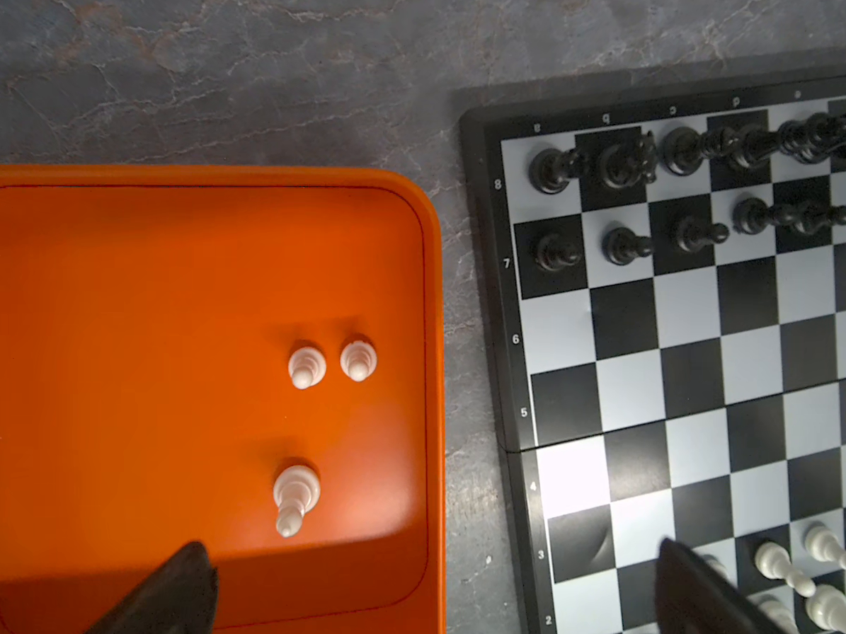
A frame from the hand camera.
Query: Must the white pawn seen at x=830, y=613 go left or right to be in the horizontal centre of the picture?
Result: left
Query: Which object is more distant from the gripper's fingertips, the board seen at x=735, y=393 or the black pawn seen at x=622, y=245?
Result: the board
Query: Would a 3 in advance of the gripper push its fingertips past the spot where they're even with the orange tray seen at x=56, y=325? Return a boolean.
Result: false
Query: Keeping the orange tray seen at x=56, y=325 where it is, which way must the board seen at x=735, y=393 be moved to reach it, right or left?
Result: left
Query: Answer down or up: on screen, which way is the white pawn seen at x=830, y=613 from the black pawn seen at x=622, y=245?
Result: down
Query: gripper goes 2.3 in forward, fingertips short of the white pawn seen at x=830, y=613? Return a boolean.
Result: true
